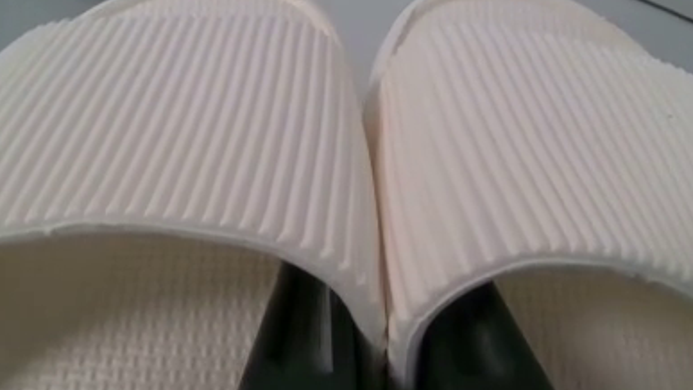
**Question:** Would pixel (210, 303) be more than 0.24 m from the camera in this shot?
**Answer:** no

**Question:** Would pixel (156, 8) be more than 0.08 m from the camera in this shot?
**Answer:** yes

**Question:** Would pixel (686, 40) be more than 0.18 m from the camera in this shot?
**Answer:** yes

**Question:** Would pixel (119, 267) be more than 0.068 m from the camera in this shot?
**Answer:** yes

